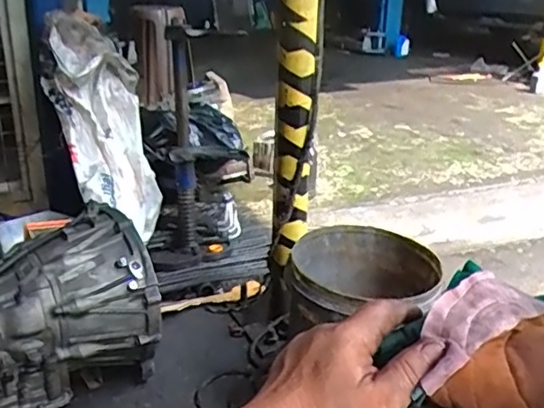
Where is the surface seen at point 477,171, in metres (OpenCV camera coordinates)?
(0.932, -0.147, 2.757)

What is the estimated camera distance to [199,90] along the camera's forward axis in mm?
2469

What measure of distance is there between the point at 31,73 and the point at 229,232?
0.750 meters

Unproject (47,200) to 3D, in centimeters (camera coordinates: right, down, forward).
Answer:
(-68.8, -1.1, 182.9)

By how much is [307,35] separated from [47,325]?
0.790m

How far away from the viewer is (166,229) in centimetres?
189.0

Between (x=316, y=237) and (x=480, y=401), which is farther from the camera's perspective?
(x=316, y=237)

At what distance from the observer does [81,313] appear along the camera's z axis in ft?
3.889

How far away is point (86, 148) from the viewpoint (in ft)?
5.447

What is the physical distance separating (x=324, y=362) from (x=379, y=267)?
99.1 cm

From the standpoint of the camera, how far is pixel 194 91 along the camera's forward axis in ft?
8.215

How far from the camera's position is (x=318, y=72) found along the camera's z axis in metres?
1.343

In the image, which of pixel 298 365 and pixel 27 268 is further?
pixel 27 268

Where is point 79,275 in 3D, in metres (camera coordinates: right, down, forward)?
(-0.386, 0.144, 1.197)

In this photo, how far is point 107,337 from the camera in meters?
1.249

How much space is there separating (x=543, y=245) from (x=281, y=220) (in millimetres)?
1094

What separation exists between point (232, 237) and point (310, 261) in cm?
66.9

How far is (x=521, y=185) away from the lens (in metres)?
2.621

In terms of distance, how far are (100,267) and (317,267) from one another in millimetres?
457

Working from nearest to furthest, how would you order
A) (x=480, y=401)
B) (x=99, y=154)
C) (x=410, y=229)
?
1. (x=480, y=401)
2. (x=99, y=154)
3. (x=410, y=229)

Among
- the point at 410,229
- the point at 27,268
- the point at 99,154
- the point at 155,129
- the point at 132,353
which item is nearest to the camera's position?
the point at 27,268

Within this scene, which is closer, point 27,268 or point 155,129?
point 27,268

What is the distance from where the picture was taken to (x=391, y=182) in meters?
2.565
